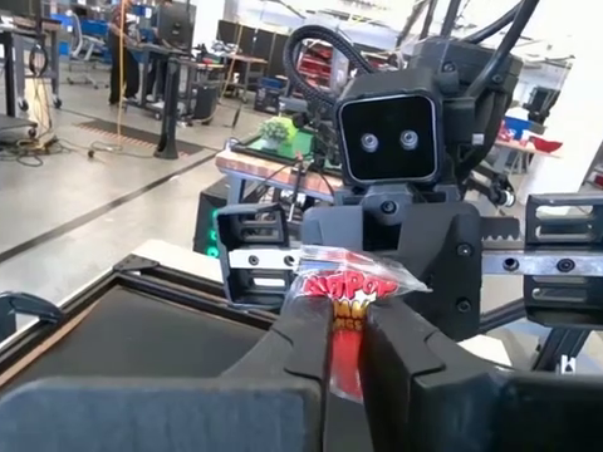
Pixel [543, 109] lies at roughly 4.7 m from the camera.
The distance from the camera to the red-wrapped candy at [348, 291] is 0.1 m.
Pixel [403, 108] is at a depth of 0.2 m.
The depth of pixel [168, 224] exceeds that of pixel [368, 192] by 2.8 m.
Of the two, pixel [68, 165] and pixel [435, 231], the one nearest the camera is pixel [435, 231].
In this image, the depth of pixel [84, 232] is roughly 2.6 m.
